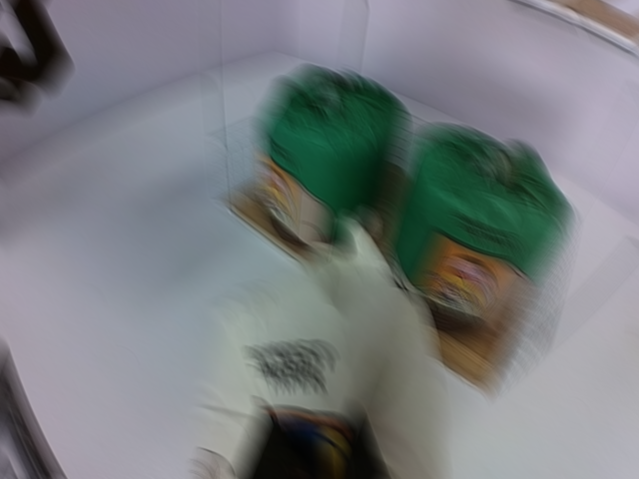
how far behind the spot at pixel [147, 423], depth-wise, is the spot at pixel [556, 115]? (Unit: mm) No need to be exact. 252
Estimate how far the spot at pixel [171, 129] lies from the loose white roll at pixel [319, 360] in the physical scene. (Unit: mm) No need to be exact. 488
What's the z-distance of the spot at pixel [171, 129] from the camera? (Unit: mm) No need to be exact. 469
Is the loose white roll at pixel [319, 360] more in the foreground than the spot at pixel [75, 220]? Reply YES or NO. YES.
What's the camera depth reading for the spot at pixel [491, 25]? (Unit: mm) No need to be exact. 442
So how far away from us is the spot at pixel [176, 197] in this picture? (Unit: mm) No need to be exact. 362
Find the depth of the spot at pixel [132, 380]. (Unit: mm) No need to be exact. 217
